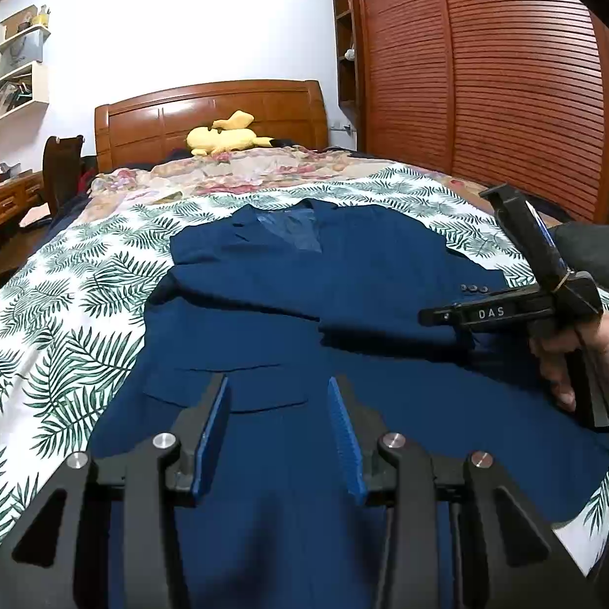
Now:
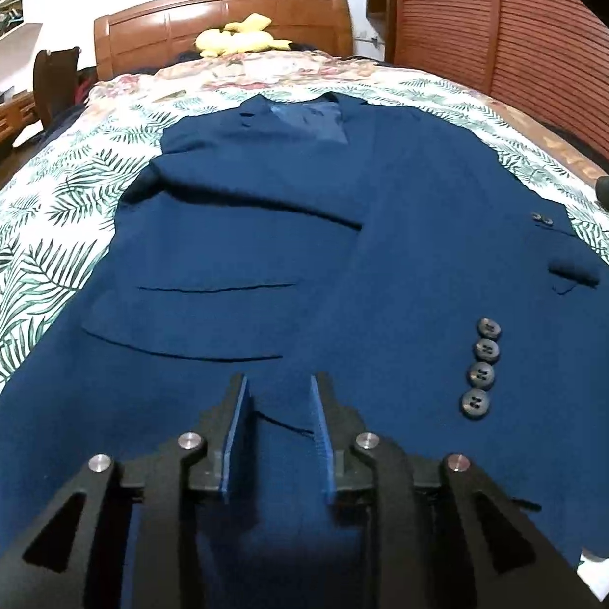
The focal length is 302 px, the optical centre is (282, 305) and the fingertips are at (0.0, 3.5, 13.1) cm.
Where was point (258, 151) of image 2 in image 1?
[251, 263]
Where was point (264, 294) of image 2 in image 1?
[264, 371]
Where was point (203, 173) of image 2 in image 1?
[211, 284]
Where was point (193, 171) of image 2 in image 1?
[202, 281]
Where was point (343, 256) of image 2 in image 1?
[320, 346]
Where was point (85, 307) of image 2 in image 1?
[141, 381]
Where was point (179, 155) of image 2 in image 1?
[190, 266]
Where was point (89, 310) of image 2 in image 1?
[144, 383]
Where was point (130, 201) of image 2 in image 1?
[154, 303]
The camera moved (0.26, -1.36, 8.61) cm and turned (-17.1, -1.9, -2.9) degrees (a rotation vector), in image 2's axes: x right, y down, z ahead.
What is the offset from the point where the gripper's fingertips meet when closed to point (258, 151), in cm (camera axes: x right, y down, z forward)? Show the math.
Same point in image 1: (251, 263)
Lens distortion: too large to triangulate
Depth ≈ 27.9 cm
Right of the camera ≈ -2.4 cm
Down from the camera ≈ -15.6 cm
From the fingertips = (right, down, depth) − fingertips = (-2.4, -15.6, 27.9) − (0.0, 3.5, 13.1) = (-2.4, -19.1, 14.8) cm
Between the fingers? no
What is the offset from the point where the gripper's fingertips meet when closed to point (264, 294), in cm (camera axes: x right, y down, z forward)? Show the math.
Same point in image 1: (264, 371)
Lens distortion: too large to triangulate
Depth ≈ 16.9 cm
Right of the camera = (x − centre x) × depth ÷ focal length = (264 − 282) × 16.9 ÷ 302 = -1.0 cm
Down from the camera = (y − centre y) × depth ÷ focal length = (294 − 305) × 16.9 ÷ 302 = -0.6 cm
From the fingertips = (right, down, depth) − fingertips = (-1.0, -0.6, 16.9) − (0.0, 3.5, 13.1) = (-1.0, -4.1, 3.8) cm
Between the fingers? no
